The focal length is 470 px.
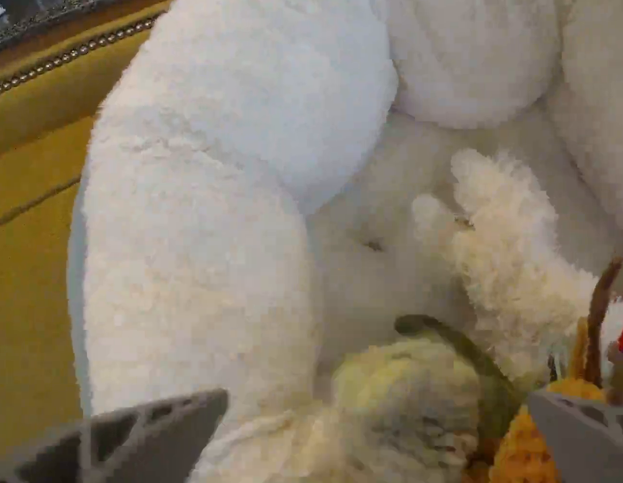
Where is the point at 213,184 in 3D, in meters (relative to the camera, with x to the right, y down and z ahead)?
(-0.040, -0.024, 0.197)

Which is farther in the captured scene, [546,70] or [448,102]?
[448,102]

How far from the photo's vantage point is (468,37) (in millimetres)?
228

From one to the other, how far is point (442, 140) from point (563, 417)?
0.272 m

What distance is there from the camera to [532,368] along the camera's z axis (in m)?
0.249

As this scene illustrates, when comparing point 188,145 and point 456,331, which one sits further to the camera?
point 456,331

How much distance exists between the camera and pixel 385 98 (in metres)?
0.265

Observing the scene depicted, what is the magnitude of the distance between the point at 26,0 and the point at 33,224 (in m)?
1.200

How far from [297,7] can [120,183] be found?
0.106 meters

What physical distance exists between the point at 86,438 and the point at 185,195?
0.122 m

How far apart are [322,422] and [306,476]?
0.092 feet

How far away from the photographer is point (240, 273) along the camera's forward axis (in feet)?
0.653

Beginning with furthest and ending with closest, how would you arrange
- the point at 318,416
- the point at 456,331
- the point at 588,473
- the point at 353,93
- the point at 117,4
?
the point at 117,4
the point at 456,331
the point at 353,93
the point at 318,416
the point at 588,473

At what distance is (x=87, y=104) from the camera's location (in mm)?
526

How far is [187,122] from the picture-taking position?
0.635 feet

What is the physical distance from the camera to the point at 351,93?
0.777ft

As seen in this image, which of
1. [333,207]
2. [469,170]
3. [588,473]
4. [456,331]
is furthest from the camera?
[333,207]

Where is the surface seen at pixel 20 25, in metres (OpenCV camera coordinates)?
(-0.666, -0.490, 1.032)

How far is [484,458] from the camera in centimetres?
17.0

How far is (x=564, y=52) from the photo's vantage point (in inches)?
8.78

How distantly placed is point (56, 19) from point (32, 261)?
2.766ft

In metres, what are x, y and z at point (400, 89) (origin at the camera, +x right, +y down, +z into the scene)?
(0.053, -0.093, 0.281)

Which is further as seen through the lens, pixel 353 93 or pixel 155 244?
pixel 353 93
